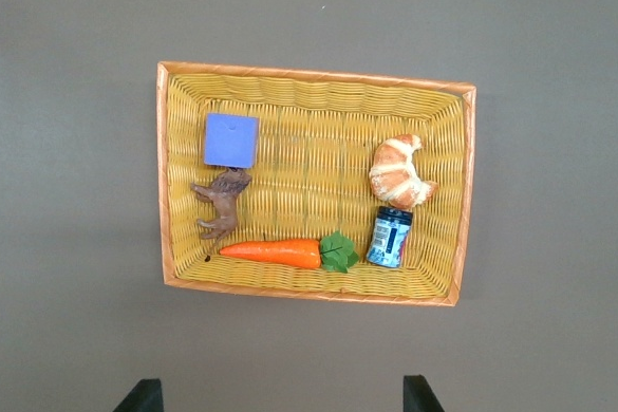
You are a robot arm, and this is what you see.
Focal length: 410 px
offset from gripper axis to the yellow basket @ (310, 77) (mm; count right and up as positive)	[12, 209]
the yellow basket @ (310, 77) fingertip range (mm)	413
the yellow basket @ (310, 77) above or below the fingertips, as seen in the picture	above
